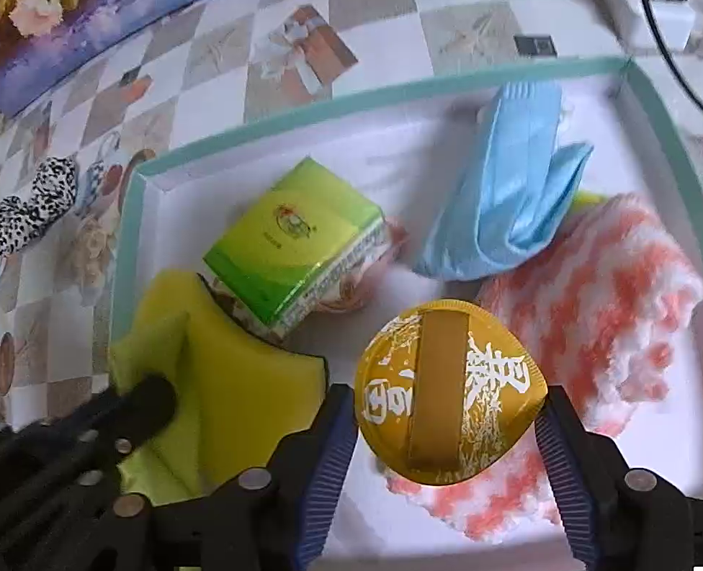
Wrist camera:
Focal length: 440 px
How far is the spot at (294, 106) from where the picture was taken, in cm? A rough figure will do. 26 cm
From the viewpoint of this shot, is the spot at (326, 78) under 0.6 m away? Yep
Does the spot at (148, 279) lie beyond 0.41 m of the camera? Nope
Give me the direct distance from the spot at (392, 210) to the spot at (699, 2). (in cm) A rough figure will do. 30 cm
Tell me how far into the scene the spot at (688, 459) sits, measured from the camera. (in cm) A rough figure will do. 14 cm
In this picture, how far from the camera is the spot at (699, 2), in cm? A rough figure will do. 21 cm
